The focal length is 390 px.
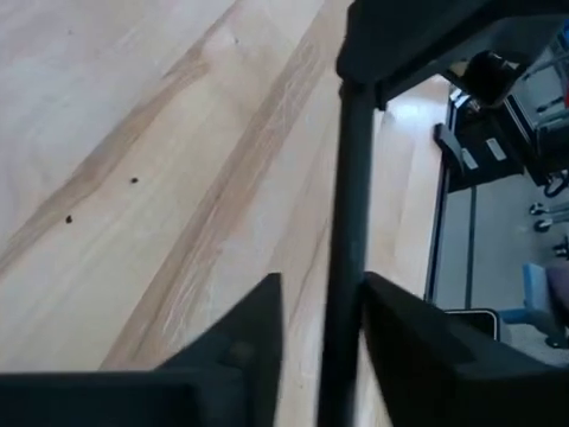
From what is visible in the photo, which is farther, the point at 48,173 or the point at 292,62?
the point at 292,62

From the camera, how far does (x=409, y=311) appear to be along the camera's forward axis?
0.256ft

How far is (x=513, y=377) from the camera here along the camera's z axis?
0.044 metres

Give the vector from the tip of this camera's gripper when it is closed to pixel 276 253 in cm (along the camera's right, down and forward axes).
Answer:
(-1.4, 0.0, 9.0)

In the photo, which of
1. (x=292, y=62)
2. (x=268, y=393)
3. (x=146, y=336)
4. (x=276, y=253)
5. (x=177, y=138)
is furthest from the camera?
(x=292, y=62)

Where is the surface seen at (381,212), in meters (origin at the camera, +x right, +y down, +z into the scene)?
(0.070, 0.000, 0.280)

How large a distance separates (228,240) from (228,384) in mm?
137

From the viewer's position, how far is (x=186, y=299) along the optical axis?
0.521ft

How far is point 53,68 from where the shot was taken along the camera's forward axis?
14.7cm

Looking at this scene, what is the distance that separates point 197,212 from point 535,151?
0.605 meters

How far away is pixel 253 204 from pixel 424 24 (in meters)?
0.119

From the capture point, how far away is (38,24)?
14.7cm

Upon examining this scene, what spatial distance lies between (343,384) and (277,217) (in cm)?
12.1

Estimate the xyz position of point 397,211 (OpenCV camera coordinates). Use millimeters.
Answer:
(87, -1, 297)

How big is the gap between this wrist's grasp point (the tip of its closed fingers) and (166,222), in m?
0.081

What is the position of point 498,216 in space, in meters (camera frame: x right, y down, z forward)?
(1.642, 0.023, 2.935)

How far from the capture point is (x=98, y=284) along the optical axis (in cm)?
13.7

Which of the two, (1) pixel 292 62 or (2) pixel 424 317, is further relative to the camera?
(1) pixel 292 62

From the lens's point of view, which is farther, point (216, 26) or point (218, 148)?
point (216, 26)

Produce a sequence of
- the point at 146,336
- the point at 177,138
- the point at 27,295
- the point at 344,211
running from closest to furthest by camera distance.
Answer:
the point at 344,211
the point at 27,295
the point at 146,336
the point at 177,138

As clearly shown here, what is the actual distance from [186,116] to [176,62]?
0.096 feet

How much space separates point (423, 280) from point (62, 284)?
0.817 ft

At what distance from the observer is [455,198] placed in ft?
8.101

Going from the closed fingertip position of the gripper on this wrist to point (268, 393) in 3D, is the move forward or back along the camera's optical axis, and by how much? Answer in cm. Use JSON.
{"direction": "back", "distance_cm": 3.7}

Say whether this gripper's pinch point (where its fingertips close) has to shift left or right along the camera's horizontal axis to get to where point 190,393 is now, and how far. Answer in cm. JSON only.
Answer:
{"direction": "left", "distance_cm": 1.8}

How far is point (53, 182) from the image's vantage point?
136 mm

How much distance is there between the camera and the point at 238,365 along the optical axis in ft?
0.190
